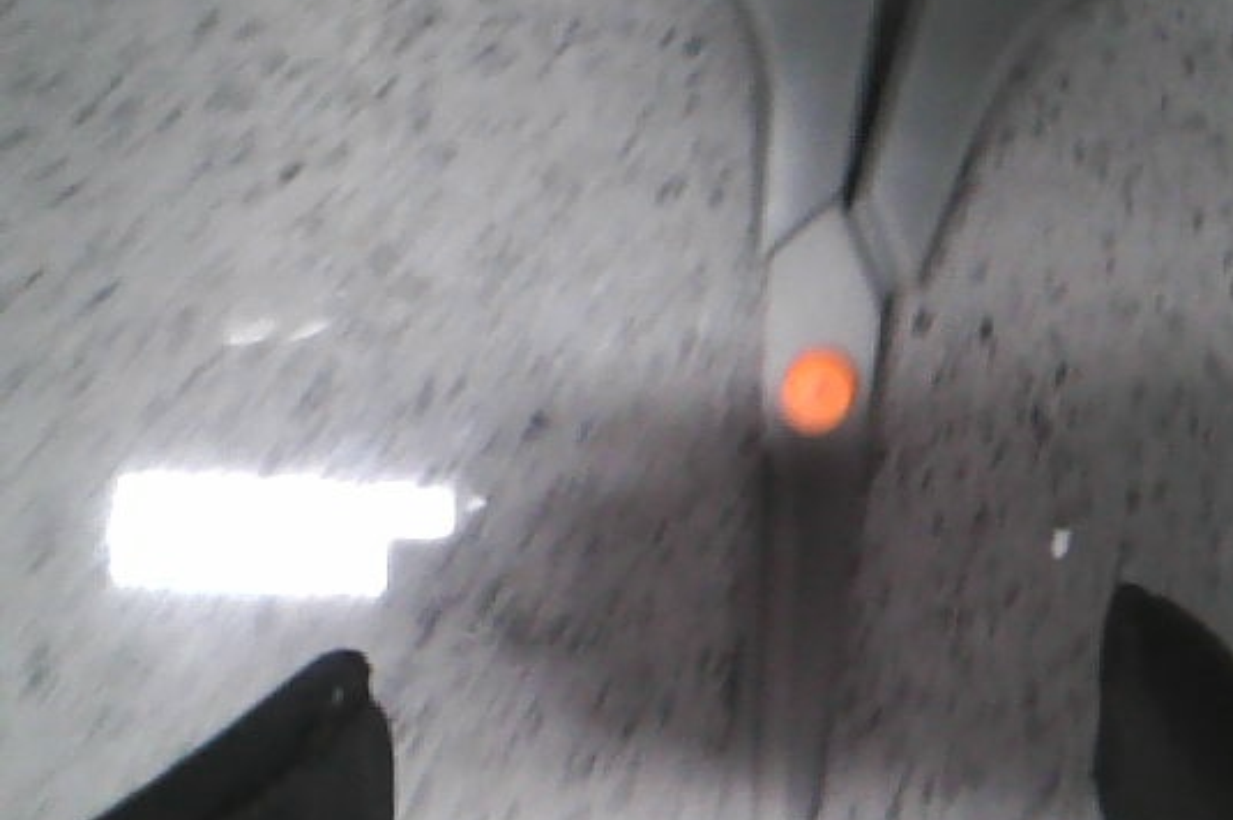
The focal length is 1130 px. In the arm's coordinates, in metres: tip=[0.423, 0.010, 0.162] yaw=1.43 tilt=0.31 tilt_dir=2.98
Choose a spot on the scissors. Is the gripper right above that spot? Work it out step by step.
Scissors: pixel (893, 10)
Where the gripper would land: (755, 630)
Error right in the image ≈ 0.021 m
Error up in the image ≈ 0.083 m
Image right, in the arm's axes = (cos(yaw), sin(yaw)) = (cos(1.43), sin(1.43)) = (0.140, 0.990)
Image up, in the arm's axes = (-sin(yaw), cos(yaw)) = (-0.990, 0.140)
Move = error right × image right + error up × image up = 0.021 × (0.140, 0.990) + 0.083 × (-0.990, 0.140) = (-0.079, 0.032) m
Goal = tip + move = (0.423, 0.010) + (-0.079, 0.032) = (0.344, 0.042) m
Distance to move = √((-0.079)² + 0.032²) = 0.085 m
Lined up (within 0.02 m)? 0.085 ≥ 0.02, so no
